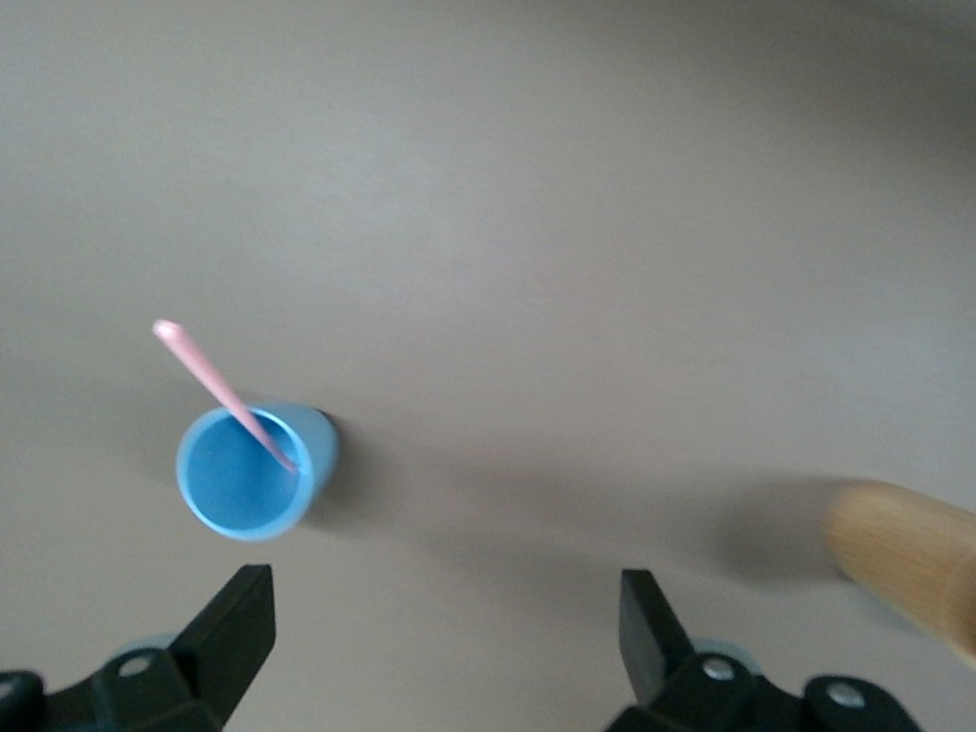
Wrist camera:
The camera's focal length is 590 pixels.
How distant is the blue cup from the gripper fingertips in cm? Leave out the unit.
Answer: 28.7
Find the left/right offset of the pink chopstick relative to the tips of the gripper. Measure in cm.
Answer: left by 12.1
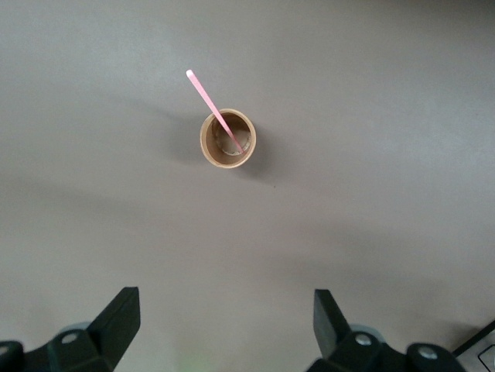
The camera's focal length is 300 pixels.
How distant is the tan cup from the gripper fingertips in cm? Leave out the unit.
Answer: 39.8
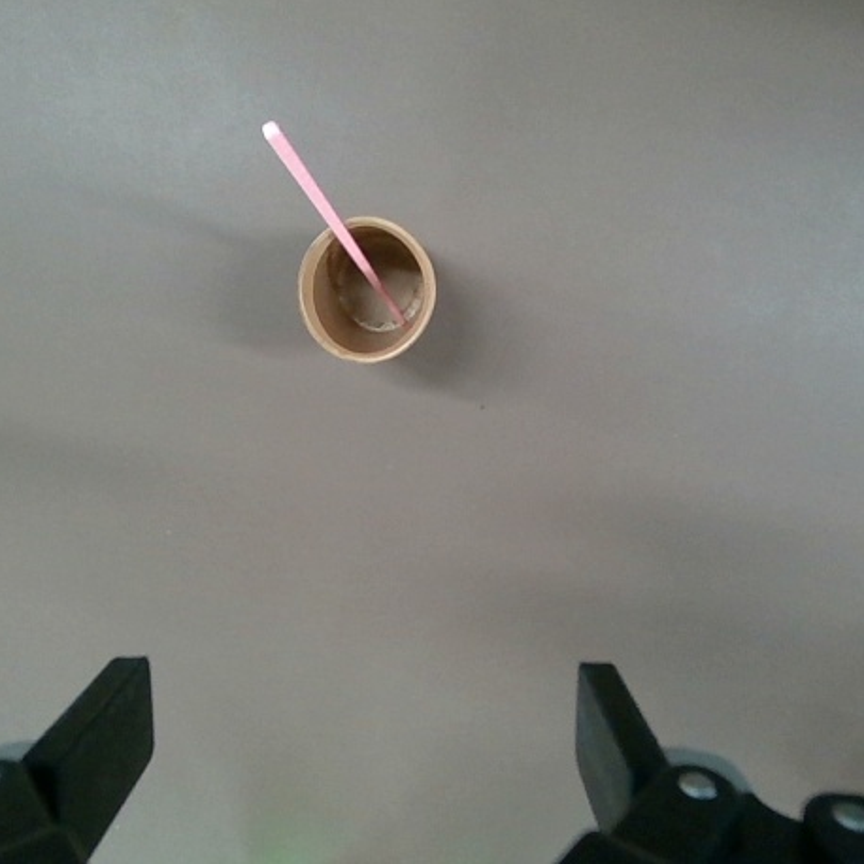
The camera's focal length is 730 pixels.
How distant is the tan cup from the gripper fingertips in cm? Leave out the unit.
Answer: 39.9
